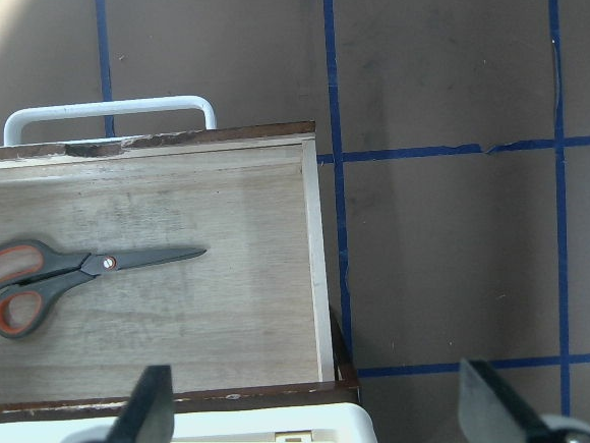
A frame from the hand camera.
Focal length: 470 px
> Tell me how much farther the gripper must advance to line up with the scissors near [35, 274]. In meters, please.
0.222 m.
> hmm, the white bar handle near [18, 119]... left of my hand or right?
Left, no doubt.
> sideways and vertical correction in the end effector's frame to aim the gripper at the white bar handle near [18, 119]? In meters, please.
It's 0.213 m to the left and 0.098 m up.
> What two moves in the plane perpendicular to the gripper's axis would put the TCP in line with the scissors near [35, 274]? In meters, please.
In the gripper's frame, pointing the fingers straight at the scissors near [35, 274] calls for a shift of 0.212 m to the left and 0.026 m down.
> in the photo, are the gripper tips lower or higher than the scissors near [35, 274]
In the photo, the gripper tips appear lower than the scissors near [35, 274].
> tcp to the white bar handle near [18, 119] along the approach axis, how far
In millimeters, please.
Around 211 mm forward.
